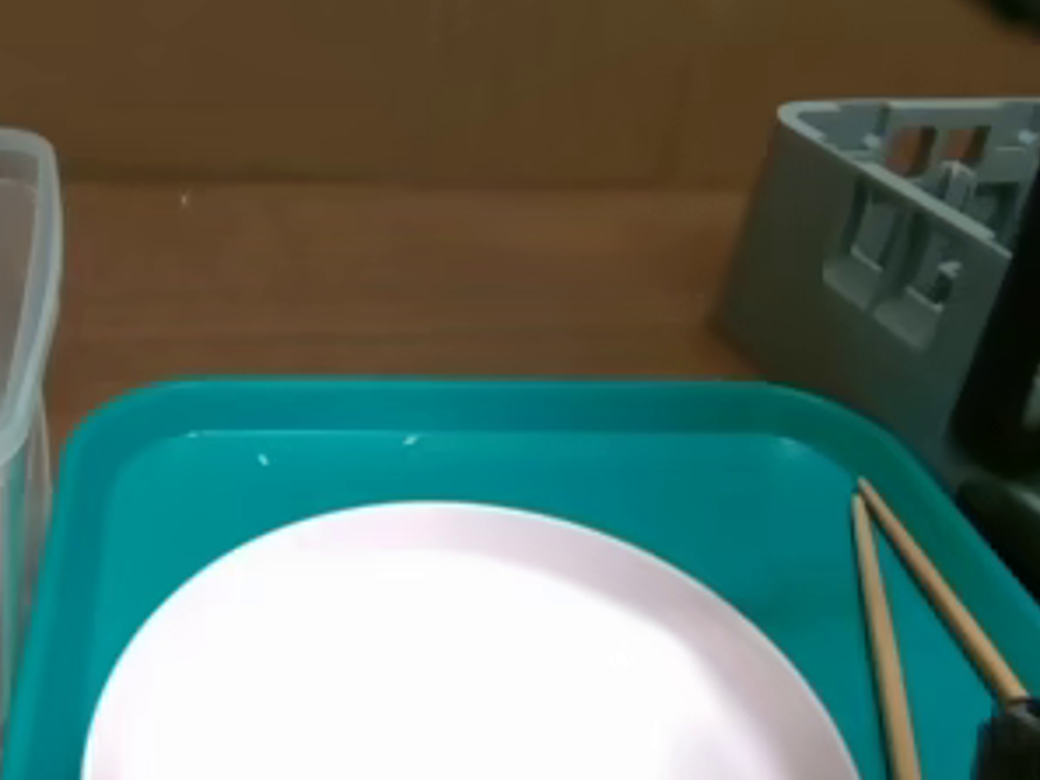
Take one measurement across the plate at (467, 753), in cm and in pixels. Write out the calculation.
True size ≈ 18.7 cm
Edge pixels: (89, 736), (838, 736)
Size in the image = 838 - 89 = 749 px
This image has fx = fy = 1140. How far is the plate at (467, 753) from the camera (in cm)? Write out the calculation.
Distance from the camera = focal length * true size / size in the image = 1140 * 18.7 / 749 = 28.5 cm
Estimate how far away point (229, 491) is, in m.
0.378
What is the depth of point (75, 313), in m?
0.475
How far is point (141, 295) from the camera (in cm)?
49.3
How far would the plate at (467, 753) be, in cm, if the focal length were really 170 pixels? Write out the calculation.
Distance from the camera = focal length * true size / size in the image = 170 * 18.7 / 749 = 4.2 cm
